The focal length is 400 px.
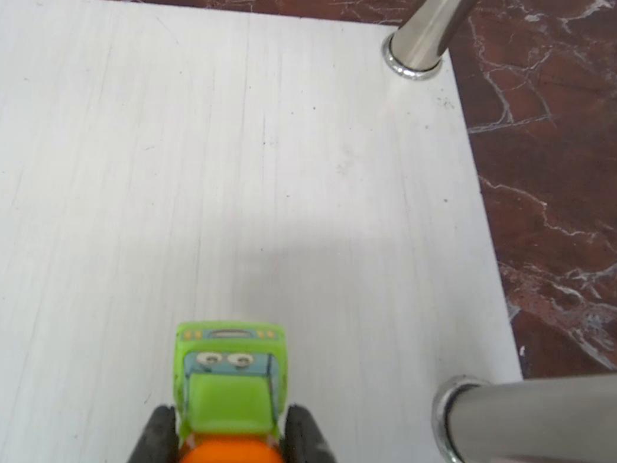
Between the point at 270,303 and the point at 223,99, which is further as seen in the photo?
the point at 223,99

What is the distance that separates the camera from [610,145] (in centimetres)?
31.9

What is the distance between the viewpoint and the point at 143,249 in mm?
148

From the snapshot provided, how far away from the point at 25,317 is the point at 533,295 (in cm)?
26.1

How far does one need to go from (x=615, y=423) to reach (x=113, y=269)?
5.73 inches

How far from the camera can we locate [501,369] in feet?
0.556

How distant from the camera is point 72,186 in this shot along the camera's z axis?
0.488 ft

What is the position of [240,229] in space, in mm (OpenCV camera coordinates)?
(-29, -1, 161)

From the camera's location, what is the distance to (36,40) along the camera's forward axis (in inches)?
6.58

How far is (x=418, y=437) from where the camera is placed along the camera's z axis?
154mm

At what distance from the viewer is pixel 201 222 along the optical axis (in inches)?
6.22

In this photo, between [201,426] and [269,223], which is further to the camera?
[269,223]

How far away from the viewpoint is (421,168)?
7.62 inches

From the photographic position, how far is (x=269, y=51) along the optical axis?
0.197 m

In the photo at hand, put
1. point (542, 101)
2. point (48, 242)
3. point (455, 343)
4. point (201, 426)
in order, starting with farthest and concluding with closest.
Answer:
point (542, 101) → point (455, 343) → point (48, 242) → point (201, 426)

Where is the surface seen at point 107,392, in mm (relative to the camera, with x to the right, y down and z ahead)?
(-69, 52, 130)

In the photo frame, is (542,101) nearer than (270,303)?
No

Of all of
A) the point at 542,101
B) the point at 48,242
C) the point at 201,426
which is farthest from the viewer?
the point at 542,101

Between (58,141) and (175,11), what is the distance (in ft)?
0.296

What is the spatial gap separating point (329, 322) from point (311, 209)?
0.044 metres

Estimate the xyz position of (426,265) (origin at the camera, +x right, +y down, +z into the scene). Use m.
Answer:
(0.045, 0.012, 0.177)

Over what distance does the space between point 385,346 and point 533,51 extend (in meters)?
0.283

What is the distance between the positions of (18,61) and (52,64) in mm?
16
